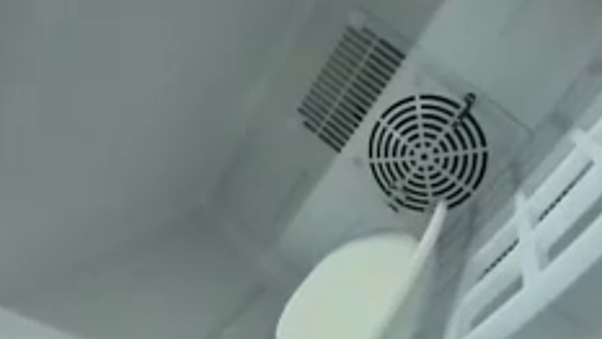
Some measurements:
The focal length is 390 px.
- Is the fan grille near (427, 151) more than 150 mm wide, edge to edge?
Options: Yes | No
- No
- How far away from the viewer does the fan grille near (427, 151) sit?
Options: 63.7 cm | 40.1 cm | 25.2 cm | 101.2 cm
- 25.2 cm
